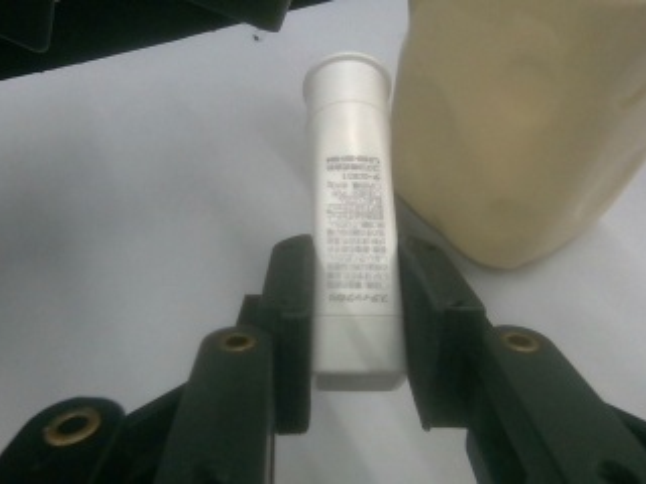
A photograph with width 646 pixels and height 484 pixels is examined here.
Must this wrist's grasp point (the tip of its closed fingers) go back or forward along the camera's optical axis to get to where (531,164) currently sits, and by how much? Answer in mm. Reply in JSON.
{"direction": "forward", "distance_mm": 26}

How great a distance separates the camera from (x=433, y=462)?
13.9 cm

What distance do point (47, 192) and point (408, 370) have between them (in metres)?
0.213

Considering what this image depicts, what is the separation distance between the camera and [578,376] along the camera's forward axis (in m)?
0.061

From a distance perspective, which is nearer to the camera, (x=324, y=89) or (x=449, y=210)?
(x=324, y=89)

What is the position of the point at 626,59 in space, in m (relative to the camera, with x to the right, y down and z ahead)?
(0.076, -0.046, 0.111)

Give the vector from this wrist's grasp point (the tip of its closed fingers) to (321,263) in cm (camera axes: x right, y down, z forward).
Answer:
(-0.7, -0.3, -3.1)

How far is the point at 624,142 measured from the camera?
14.3 centimetres

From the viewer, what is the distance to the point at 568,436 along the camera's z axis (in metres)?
0.050

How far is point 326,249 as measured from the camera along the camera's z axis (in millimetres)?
82

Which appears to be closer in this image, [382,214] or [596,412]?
[596,412]

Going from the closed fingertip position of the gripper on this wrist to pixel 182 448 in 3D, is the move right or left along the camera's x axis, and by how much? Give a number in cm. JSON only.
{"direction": "left", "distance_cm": 2.2}

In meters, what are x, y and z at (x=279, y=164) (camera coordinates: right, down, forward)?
(-0.023, -0.041, 0.232)

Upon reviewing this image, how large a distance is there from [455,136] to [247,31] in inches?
9.56

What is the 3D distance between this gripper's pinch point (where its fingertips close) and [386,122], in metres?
0.037

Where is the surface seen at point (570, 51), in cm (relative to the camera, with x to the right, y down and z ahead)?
(6.3, -4.9, 11.3)

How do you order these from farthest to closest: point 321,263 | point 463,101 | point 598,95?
point 463,101, point 598,95, point 321,263

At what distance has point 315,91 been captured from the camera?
0.337ft

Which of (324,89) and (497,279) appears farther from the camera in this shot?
(497,279)

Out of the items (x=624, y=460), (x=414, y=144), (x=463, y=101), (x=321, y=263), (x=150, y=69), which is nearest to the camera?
(x=624, y=460)

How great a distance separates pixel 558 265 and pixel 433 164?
73mm

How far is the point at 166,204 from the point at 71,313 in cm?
6.6

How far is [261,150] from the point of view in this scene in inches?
9.45

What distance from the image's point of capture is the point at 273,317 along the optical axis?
0.067m

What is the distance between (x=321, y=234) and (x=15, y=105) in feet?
0.909

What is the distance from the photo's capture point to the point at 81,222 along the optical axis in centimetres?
20.4

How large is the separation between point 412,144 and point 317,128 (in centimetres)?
9.2
